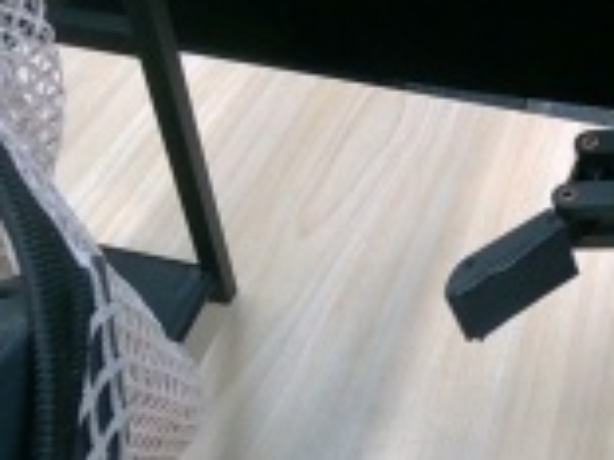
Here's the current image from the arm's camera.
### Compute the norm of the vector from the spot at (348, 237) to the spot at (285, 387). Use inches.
3.6

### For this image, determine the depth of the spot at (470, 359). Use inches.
14.7

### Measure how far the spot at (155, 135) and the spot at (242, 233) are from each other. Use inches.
3.7

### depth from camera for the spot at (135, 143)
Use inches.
19.6

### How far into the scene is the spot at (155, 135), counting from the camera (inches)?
19.7

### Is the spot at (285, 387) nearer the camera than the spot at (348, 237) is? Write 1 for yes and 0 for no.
1

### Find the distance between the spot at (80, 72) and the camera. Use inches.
21.6

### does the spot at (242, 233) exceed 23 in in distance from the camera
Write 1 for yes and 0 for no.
0

